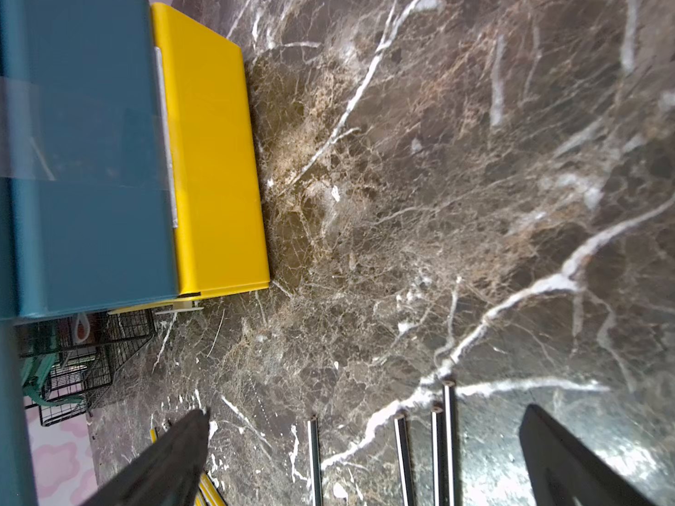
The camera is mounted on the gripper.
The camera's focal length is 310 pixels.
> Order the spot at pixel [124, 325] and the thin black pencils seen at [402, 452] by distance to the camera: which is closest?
The thin black pencils seen at [402, 452]
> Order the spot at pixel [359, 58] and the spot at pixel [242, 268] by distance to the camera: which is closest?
The spot at pixel [359, 58]
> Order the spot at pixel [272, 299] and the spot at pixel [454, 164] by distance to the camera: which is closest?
The spot at pixel [454, 164]
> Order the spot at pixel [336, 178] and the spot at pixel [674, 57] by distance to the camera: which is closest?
The spot at pixel [674, 57]
